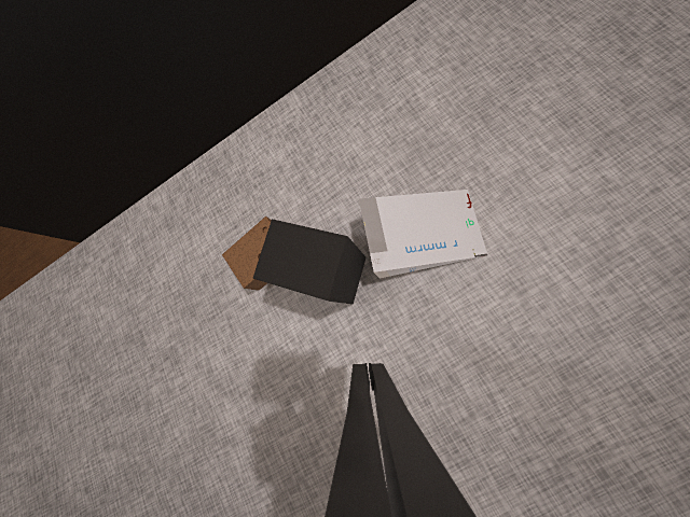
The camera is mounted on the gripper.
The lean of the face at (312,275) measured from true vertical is 90 degrees.
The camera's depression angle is 73 degrees.
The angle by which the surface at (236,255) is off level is 0 degrees.
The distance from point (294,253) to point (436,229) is 13.3 cm.
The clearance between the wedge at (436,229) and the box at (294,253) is 0.9 cm.
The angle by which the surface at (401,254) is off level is 24 degrees.
